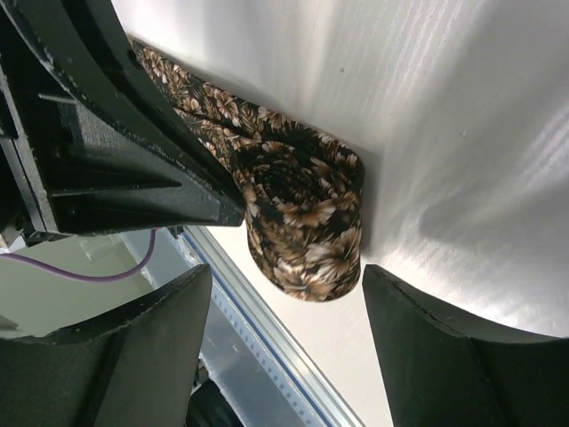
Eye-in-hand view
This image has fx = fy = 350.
(1) what depth is the point at 132,391 at
A. 3 inches
B. 2 inches
Solution: A
(2) What's the straight distance from the point at 293,276 over to the point at 398,21? Roughly is fine.
Solution: 4 inches
(3) What distance separates the point at 293,276 from the camera?
A. 14 inches
B. 29 inches
C. 6 inches
Solution: C
(4) How far off is the point at 326,100 from the point at 433,358?
A. 5 inches
B. 10 inches
C. 1 inch
D. 3 inches
Solution: A
(5) Is the point at 326,100 more in the foreground than the point at 433,358?
A. No
B. Yes
Solution: A
(6) The point at 538,237 to the point at 132,391, how far?
A. 3 inches
B. 1 inch
C. 2 inches
D. 5 inches
Solution: D
